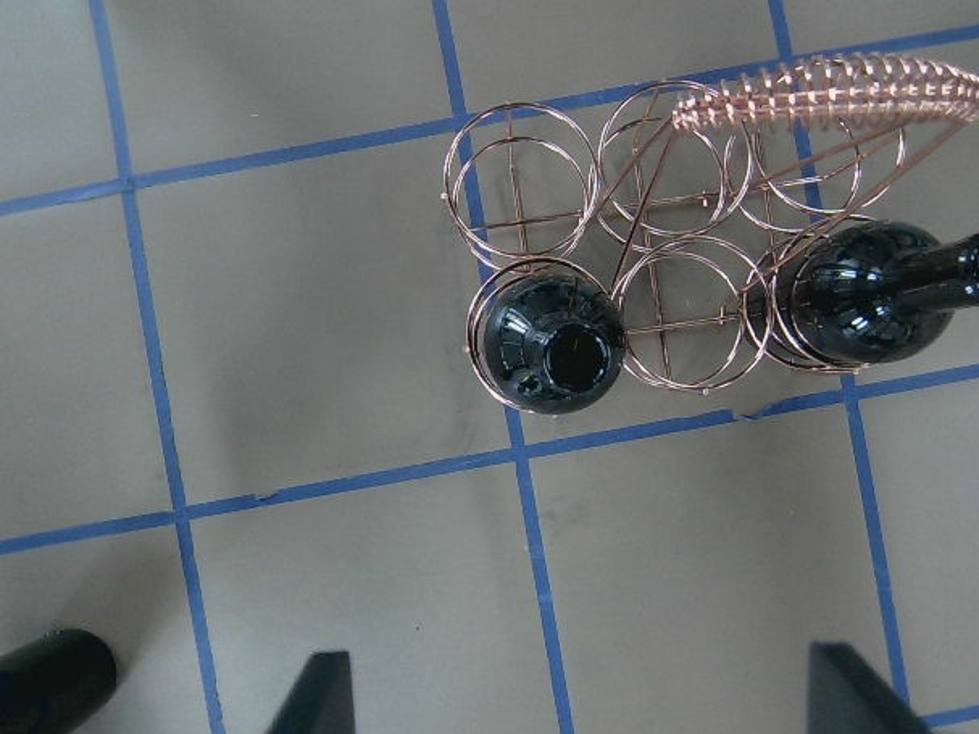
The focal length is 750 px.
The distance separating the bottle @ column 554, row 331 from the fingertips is 141 mm.
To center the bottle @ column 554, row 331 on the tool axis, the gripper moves 1 mm right and 65 mm up.
